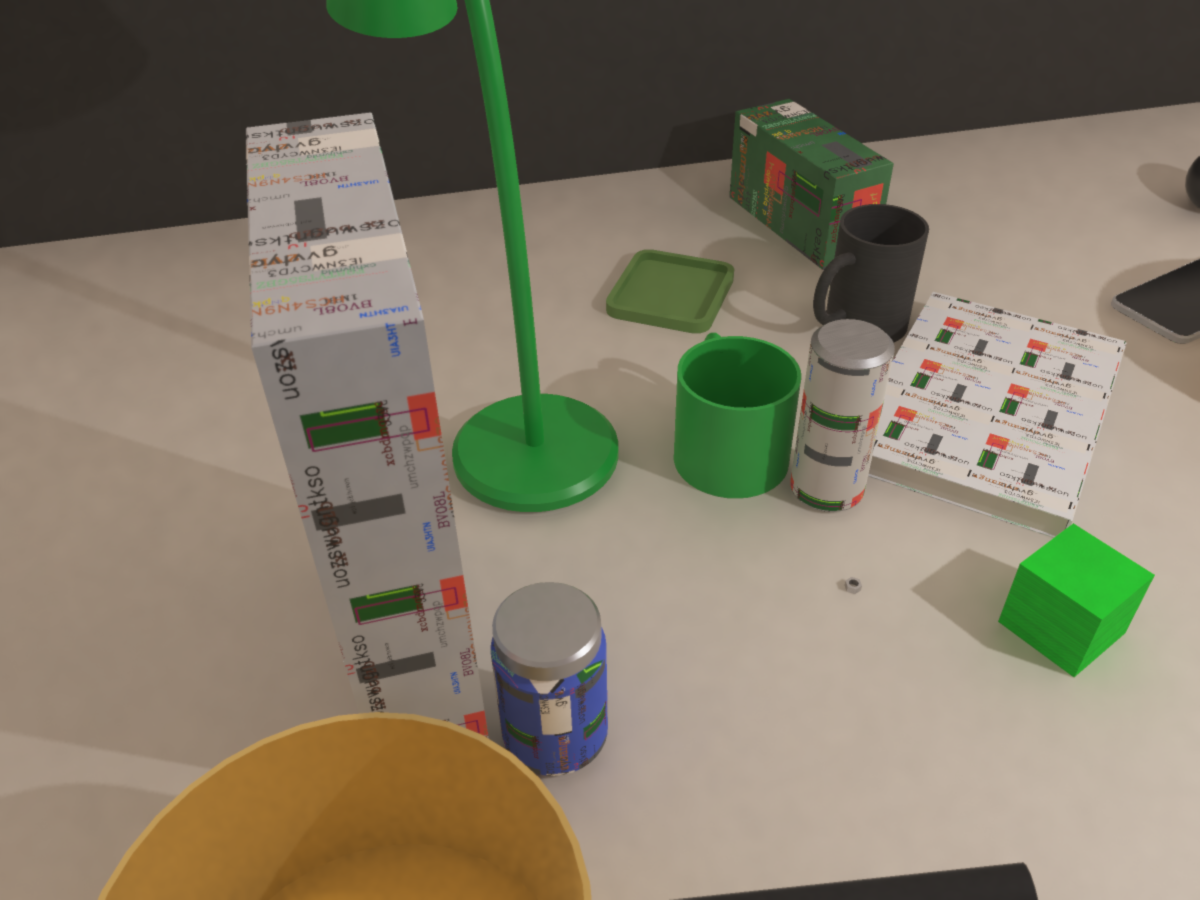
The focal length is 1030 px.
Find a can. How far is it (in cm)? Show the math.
Position in the image: (840, 413)
Edge pixels: (819, 509), (857, 320)
Apparent span = √((857 - 819)² + (509 - 320)²) = 193 px
Physical span ≈ 13.7 cm
Distance from the camera = focal length · physical span / apparent span = 1030 · 13.7 / 193 = 73.1 cm
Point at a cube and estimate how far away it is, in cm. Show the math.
Position in the image: (1074, 598)
Edge pixels: (1038, 651), (1106, 544)
Apparent span = √((1106 - 1038)² + (651 - 544)²) = 127 px
Physical span ≈ 7.7 cm
Distance from the camera = focal length · physical span / apparent span = 1030 · 7.7 / 127 = 62.4 cm
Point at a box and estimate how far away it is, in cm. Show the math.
Position in the image: (359, 414)
Edge pixels: (280, 446), (439, 422)
Apparent span = √((439 - 280)² + (446 - 422)²) = 161 px
Physical span ≈ 6.2 cm
Distance from the camera = focal length · physical span / apparent span = 1030 · 6.2 / 161 = 39.7 cm
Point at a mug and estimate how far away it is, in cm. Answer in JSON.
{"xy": [873, 268], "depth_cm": 83.2}
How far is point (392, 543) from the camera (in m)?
0.45
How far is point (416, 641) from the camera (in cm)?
49.0
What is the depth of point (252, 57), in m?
0.97
